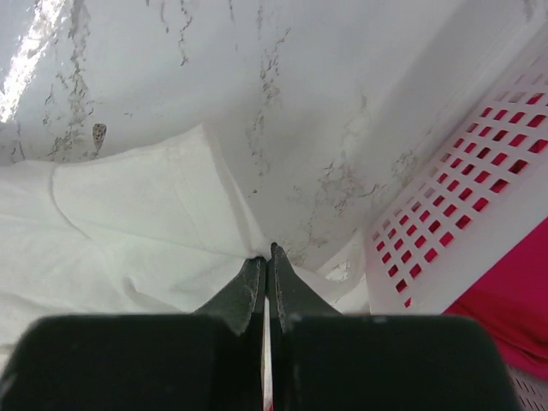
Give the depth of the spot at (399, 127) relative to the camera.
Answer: 0.206 metres
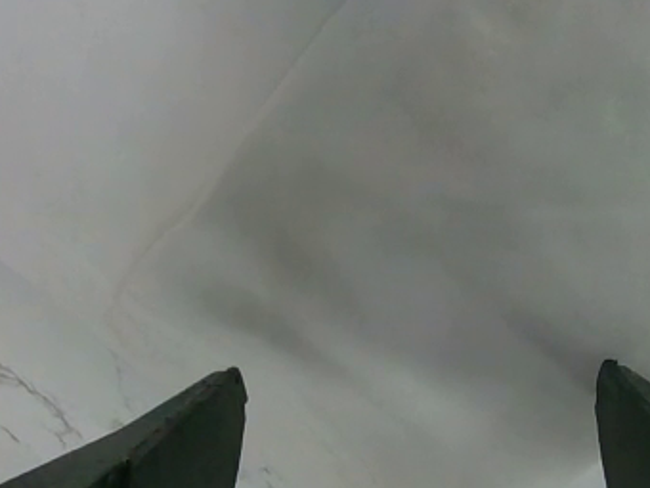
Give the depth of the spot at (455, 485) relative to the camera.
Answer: 0.180 metres
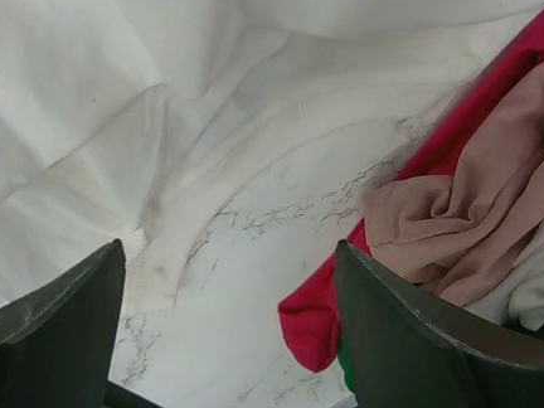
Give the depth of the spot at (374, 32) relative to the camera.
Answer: 0.199 metres
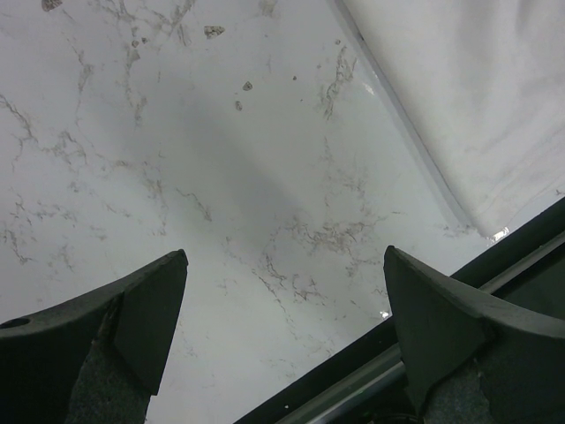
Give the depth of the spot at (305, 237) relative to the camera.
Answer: 0.228 metres
